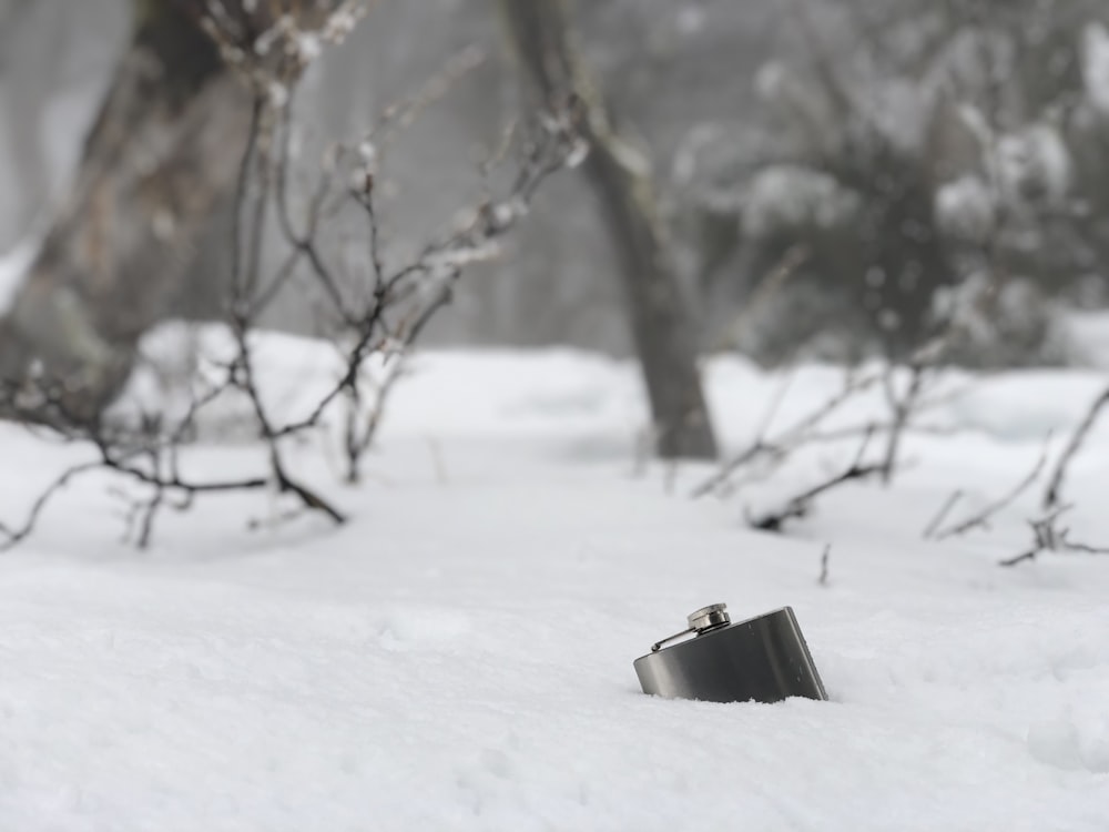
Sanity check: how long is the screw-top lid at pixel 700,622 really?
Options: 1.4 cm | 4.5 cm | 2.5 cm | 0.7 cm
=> 4.5 cm
